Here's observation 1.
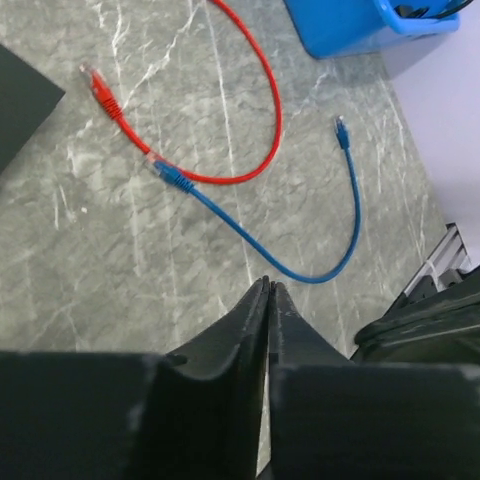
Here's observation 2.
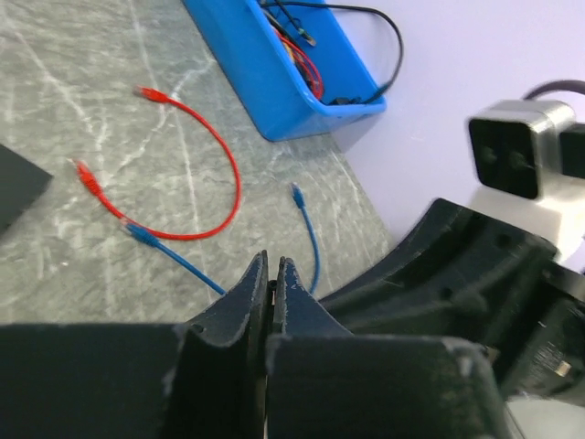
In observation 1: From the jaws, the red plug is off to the left as seen in the photo.
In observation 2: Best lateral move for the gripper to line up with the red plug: left.
